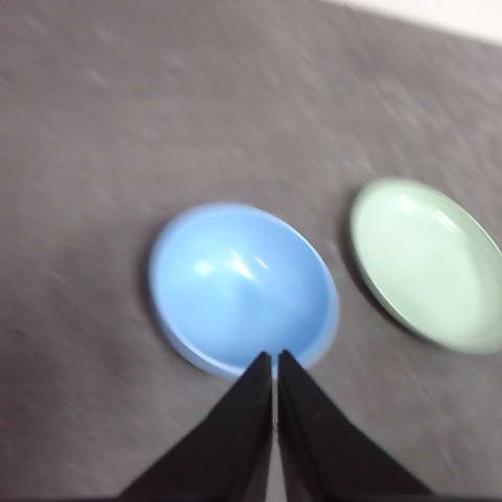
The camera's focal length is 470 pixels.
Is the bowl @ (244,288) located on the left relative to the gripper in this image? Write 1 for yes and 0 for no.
1

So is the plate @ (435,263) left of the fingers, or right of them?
right

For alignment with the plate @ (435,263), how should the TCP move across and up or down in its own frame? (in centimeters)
17.1 right, then 12.0 down

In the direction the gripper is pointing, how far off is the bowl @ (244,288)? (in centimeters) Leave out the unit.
24.2

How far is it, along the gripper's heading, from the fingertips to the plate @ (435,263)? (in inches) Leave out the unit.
14.6

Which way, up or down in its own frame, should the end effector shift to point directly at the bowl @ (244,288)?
down

